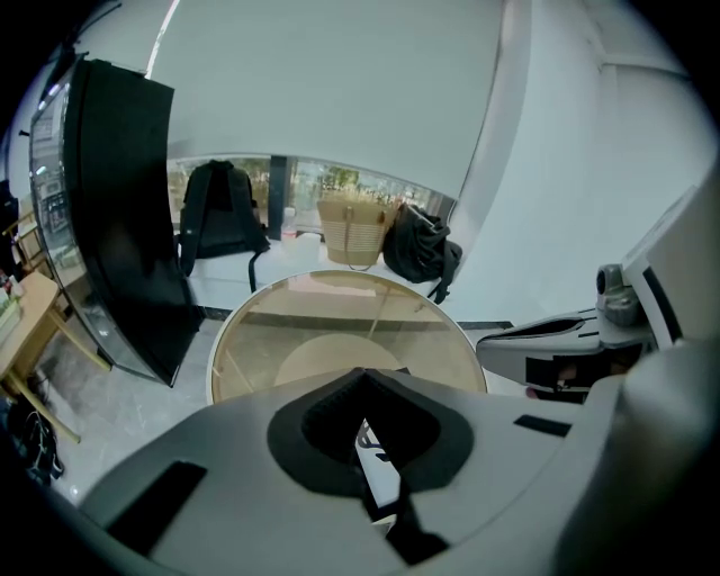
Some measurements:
Between the black backpack @ (219, 214) and the black bag @ (419, 250), what's the distance? Report lengths in inches.
31.4 inches.

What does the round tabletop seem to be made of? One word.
Glass

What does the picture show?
A wide-angle robot camera view shows a round table in front of a white window ledge with several bags on it, beside a tall black cabinet.

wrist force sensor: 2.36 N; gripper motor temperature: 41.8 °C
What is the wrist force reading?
The wrist force sensor reads 2.36 N.

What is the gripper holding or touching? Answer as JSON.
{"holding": null, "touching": null}

